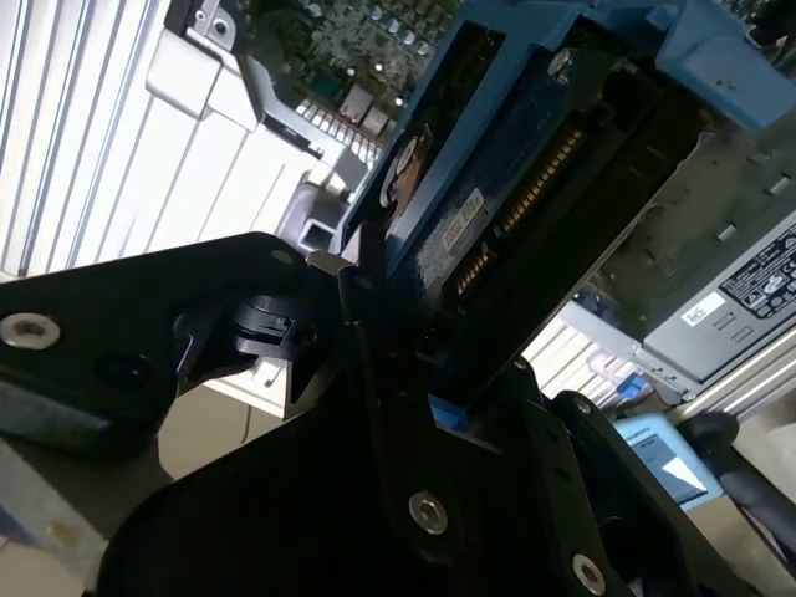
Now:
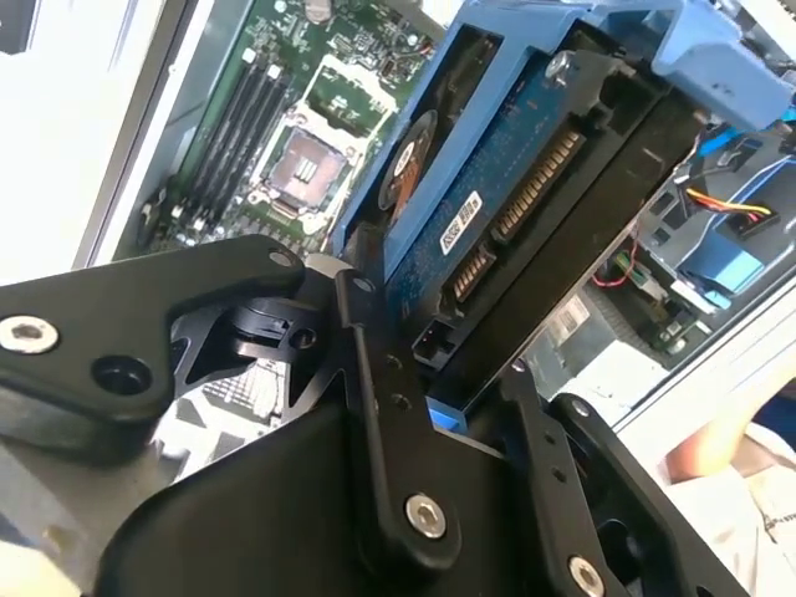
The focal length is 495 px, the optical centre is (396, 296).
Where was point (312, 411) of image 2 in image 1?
on the gripper
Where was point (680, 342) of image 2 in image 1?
out of view
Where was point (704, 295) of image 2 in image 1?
out of view
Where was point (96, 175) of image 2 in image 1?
out of view
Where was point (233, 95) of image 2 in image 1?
out of view
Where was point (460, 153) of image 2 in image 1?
moved
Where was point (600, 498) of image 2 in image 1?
on the gripper
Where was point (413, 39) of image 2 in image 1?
out of view
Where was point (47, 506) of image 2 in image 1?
on the gripper
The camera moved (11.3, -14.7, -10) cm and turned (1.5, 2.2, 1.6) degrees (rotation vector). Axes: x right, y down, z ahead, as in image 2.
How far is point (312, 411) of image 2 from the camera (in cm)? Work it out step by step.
In image 1: it moves with the camera, so can't triangulate
Depth: about 8.5 cm
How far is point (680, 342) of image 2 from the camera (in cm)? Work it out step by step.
In image 1: out of view, so can't triangulate
Depth: about 39.4 cm
